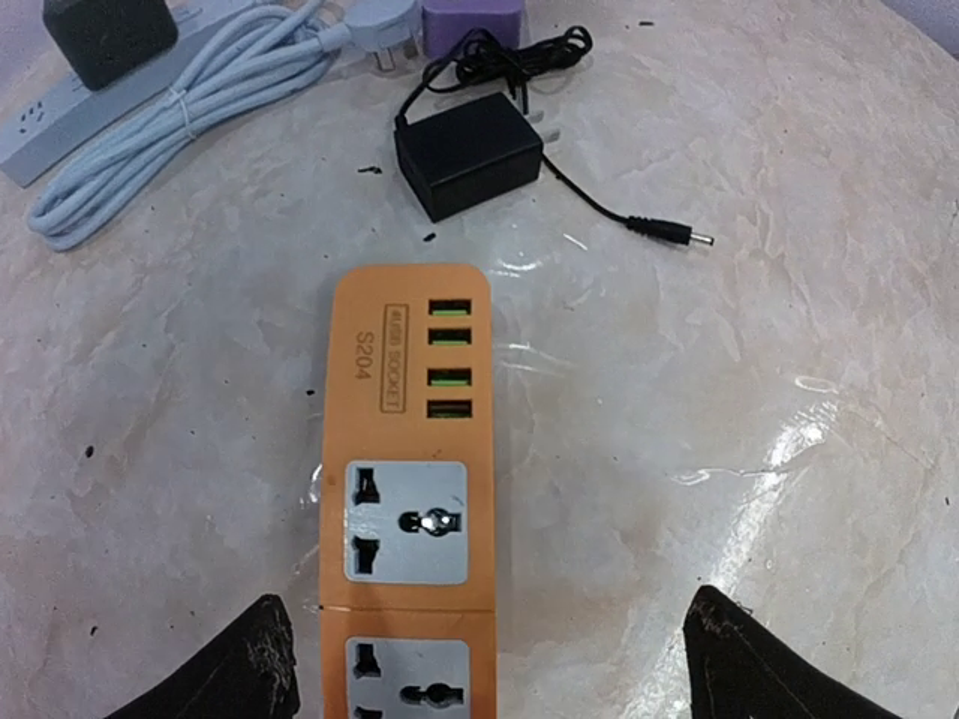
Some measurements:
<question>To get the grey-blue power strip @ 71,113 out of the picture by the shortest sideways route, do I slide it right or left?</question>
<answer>left</answer>
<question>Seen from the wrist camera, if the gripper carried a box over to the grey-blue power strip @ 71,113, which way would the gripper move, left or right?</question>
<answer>left</answer>
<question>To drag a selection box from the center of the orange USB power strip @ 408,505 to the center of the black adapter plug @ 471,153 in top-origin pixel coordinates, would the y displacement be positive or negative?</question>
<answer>negative</answer>
